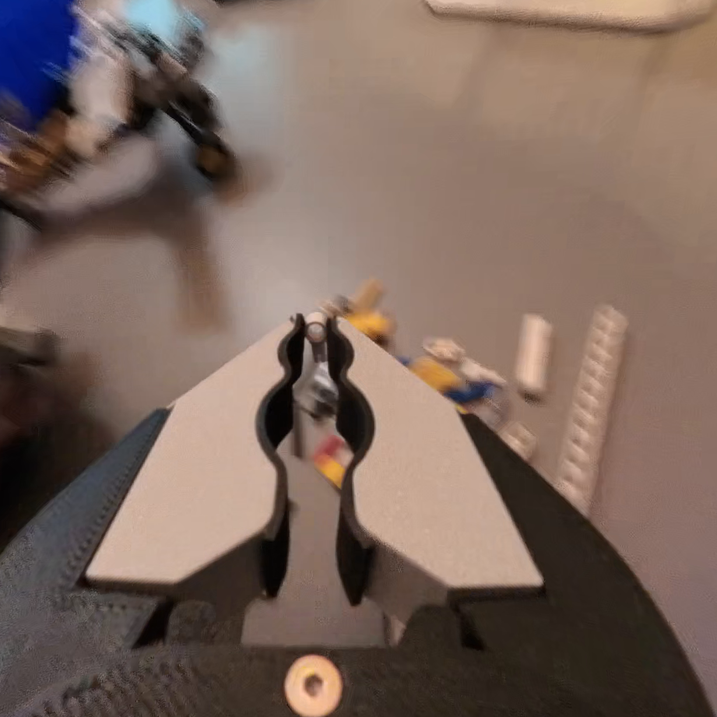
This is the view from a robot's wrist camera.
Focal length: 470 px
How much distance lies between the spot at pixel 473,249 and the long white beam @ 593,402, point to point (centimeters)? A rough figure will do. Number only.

11

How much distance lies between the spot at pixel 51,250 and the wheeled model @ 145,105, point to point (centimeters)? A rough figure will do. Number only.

14

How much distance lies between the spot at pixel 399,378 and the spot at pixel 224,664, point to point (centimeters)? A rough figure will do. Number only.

7

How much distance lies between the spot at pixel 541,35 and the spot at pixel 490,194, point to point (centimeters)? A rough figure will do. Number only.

18

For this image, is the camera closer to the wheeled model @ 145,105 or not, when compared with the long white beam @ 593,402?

no

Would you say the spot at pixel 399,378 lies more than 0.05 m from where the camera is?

yes

